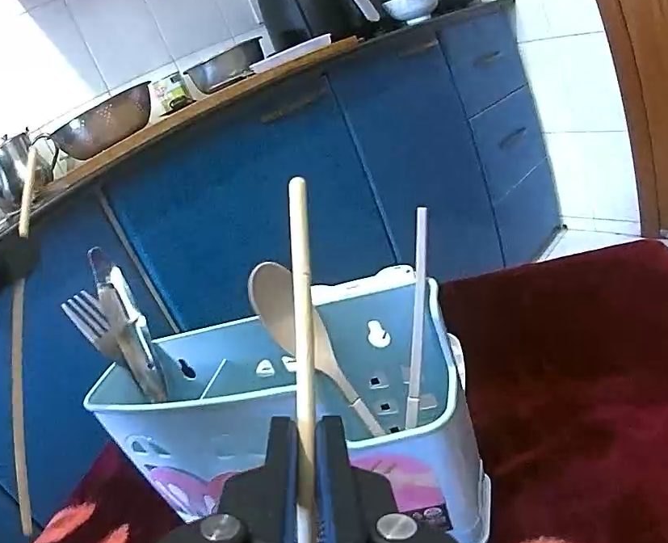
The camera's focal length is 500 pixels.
The pale chopstick at (x=300, y=295) closer than the white stick at (x=418, y=310)?
Answer: yep
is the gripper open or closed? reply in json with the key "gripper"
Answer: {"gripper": "closed"}
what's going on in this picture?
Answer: a gripper holds a thin wooden stick in front of a light blue caddy with utensils in it, in a kitchen with blue cabinets.
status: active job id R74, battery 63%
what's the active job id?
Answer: R74
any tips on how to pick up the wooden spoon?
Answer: grip the handle, lift straight up
